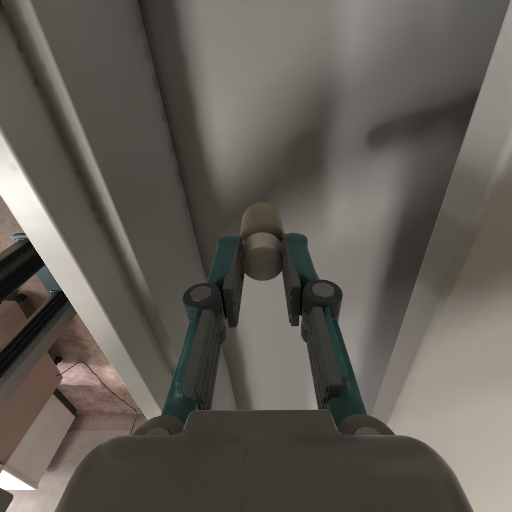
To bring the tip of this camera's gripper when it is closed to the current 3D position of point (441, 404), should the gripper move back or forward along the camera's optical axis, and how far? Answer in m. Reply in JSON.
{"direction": "forward", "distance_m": 0.019}

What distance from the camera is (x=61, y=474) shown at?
186.0 cm

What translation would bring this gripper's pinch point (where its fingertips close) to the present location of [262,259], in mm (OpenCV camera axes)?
(0, -5, -1)

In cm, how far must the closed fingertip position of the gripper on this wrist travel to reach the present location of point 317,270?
20.5

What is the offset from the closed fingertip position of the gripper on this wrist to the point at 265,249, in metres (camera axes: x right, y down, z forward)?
(0.001, -0.010, -0.005)

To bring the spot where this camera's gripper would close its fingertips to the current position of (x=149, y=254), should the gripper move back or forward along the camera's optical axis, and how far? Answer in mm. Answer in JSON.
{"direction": "forward", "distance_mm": 52}

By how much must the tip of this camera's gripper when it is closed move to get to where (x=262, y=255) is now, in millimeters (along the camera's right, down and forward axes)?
(0, -7, -3)

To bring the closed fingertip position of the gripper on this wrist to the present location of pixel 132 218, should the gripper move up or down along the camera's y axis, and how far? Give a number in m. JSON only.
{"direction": "up", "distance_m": 0.031}

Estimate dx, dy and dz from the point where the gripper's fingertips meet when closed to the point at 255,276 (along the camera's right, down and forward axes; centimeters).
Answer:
(-0.4, 0.4, 0.5)

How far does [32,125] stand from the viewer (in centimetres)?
11.3

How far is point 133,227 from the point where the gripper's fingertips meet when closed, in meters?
0.092

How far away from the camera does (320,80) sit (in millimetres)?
217

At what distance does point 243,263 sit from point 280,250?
2.0cm

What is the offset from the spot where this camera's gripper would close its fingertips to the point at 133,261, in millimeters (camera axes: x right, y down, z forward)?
(-83, -3, 34)

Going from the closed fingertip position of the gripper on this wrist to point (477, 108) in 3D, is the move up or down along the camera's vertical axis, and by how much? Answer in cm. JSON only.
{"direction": "up", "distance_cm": 5.5}

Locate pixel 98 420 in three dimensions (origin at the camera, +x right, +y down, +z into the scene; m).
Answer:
(-1.285, 1.342, 2.139)

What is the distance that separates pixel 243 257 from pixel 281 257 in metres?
0.019

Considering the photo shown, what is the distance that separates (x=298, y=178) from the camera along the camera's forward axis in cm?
26.3

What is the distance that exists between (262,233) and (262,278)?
24 mm

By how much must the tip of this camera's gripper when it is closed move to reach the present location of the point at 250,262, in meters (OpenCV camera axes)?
(-0.006, -0.003, 0.000)
